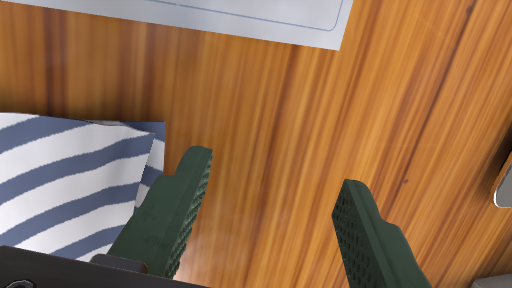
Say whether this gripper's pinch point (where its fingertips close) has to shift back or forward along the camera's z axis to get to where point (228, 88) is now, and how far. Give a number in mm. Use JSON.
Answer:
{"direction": "forward", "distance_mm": 23}

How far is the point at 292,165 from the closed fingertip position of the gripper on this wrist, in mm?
61

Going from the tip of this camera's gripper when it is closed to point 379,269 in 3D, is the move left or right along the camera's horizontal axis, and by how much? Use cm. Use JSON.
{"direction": "right", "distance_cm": 2.7}

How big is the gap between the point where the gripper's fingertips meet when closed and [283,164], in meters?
0.057

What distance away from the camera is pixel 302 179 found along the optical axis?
21.8 cm

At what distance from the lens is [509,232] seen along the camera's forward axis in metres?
0.341

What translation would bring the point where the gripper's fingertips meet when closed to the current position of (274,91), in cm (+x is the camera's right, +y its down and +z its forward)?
(0.2, -4.5, 3.2)

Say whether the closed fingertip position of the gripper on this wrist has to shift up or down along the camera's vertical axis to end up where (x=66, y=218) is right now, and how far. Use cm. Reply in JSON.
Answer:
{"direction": "down", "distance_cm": 2.0}

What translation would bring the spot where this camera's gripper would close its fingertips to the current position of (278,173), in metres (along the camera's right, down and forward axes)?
(0.006, 0.001, 0.058)

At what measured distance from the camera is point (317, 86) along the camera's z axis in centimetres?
19.1

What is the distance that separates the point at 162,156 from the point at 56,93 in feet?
0.180

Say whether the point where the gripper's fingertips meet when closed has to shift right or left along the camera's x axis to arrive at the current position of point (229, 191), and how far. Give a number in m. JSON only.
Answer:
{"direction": "left", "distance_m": 0.023}

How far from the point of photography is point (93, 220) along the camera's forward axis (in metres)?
0.179

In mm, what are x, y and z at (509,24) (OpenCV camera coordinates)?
(159, -75, 218)

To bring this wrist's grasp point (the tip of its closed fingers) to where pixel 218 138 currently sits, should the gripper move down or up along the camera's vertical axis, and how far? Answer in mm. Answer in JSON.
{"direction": "up", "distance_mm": 20}

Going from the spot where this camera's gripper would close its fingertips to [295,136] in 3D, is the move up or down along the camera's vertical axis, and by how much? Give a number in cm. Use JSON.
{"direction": "up", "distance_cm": 2.1}

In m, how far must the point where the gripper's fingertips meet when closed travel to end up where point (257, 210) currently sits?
0.071

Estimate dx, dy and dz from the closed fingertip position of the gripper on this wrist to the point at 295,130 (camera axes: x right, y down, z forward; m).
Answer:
(0.015, -0.025, 0.048)

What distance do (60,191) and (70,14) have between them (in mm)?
82

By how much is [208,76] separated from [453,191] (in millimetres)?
224
